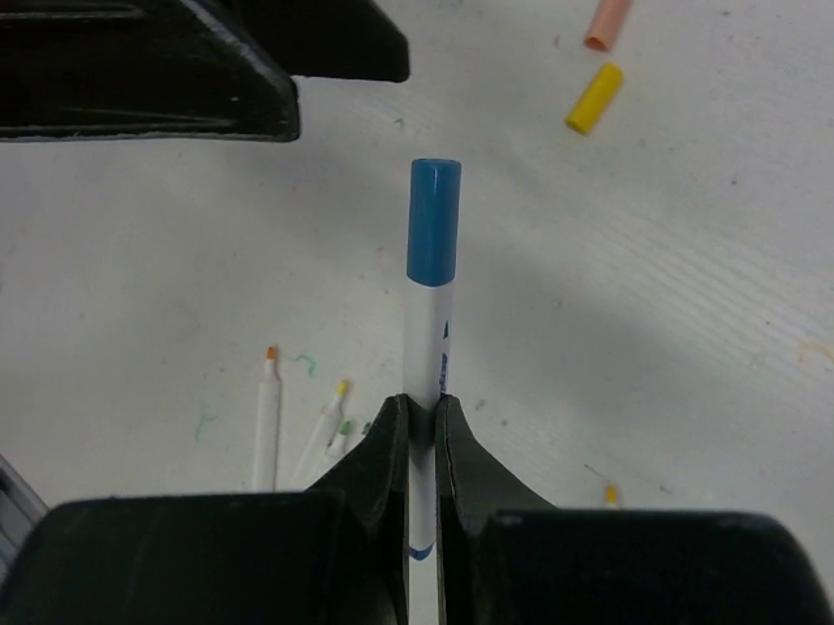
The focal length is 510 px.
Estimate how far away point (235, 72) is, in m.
0.102
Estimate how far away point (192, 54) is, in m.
0.102
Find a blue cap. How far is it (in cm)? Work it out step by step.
Location: (435, 176)
Edge pixels: (429, 286), (436, 159)
Apparent size = sqrt((436 - 429)**2 + (286 - 159)**2) = 127 px
True size ~ 3.0 cm
Depth = focal length * true size / apparent size = 510 * 3.0 / 127 = 12.0 cm
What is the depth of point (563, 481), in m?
0.254
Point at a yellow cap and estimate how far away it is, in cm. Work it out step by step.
Location: (603, 87)
Edge pixels: (575, 129), (617, 66)
Apparent size = sqrt((617 - 575)**2 + (129 - 66)**2) = 76 px
True size ~ 3.3 cm
Depth = focal length * true size / apparent size = 510 * 3.3 / 76 = 22.1 cm
